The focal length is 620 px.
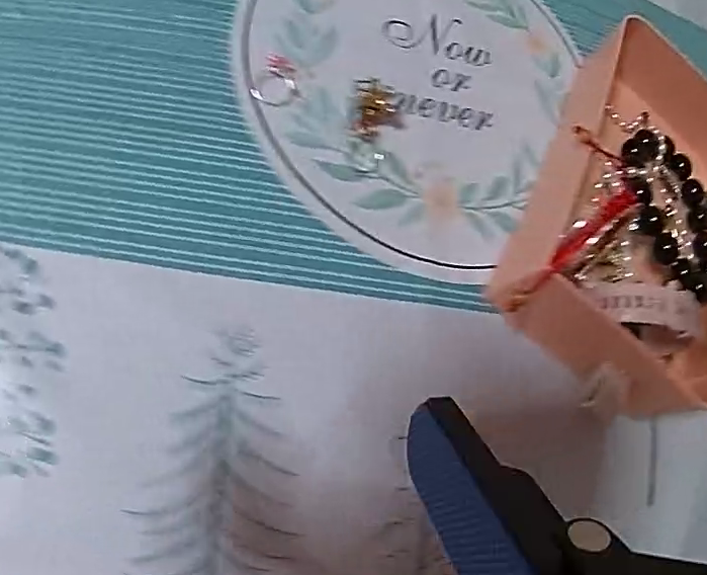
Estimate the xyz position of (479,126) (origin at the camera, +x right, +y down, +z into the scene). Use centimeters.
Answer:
(6.4, -7.5, 29.2)

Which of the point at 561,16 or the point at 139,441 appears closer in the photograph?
the point at 139,441

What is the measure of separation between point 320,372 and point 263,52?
0.466ft

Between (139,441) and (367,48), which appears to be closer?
(139,441)

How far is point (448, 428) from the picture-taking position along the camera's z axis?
110 mm

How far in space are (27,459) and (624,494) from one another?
265 mm

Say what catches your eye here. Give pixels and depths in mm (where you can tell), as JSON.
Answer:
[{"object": "ring", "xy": [276, 82]}, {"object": "small gold charm", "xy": [374, 110], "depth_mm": 274}]

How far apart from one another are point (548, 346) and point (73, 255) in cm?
20.3

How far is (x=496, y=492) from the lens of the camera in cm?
9.4

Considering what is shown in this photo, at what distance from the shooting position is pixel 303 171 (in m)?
0.256

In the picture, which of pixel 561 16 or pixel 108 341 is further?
pixel 561 16

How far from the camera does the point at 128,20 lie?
9.75 inches

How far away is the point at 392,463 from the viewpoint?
0.241 meters

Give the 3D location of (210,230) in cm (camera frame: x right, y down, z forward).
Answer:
(-5.5, -2.2, 23.8)

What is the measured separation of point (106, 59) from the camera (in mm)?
240

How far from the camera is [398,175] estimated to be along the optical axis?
10.65 inches

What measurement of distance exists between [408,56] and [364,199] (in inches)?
3.24

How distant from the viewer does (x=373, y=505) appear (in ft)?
0.769
